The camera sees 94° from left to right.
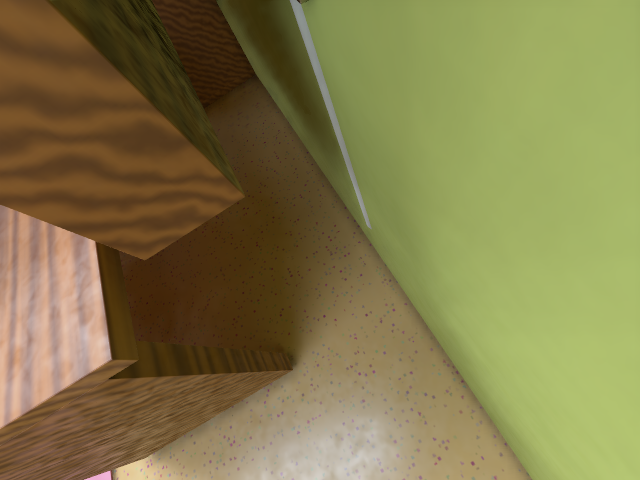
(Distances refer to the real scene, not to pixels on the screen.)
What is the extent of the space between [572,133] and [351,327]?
0.96 meters

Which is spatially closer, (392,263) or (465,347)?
(465,347)

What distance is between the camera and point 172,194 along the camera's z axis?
33.4cm

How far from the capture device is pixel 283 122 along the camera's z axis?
146.1 cm

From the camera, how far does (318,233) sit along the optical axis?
1183 millimetres

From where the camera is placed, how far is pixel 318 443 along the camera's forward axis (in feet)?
3.01

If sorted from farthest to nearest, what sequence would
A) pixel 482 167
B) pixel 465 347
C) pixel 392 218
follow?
pixel 465 347
pixel 392 218
pixel 482 167

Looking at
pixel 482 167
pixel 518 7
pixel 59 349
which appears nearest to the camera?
pixel 518 7

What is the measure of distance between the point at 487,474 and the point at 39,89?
3.653 feet

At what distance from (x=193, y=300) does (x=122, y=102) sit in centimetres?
111.4

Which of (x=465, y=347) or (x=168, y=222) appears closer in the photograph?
(x=168, y=222)

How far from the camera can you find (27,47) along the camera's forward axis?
19.1 centimetres

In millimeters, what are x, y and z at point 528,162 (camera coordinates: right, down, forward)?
(102, -38, 147)

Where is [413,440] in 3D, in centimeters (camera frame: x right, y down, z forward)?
(26.5, 56.9, 85.4)

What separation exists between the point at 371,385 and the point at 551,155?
37.10 inches

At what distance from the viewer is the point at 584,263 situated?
5.93 inches

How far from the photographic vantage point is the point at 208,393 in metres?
0.71

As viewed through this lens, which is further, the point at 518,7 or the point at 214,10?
the point at 214,10

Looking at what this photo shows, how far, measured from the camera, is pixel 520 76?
12.3 cm

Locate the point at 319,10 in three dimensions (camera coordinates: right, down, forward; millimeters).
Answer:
(0, -215, 282)

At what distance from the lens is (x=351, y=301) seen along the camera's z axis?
1.05 meters

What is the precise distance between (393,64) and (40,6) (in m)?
0.22

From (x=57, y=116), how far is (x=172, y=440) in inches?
44.03
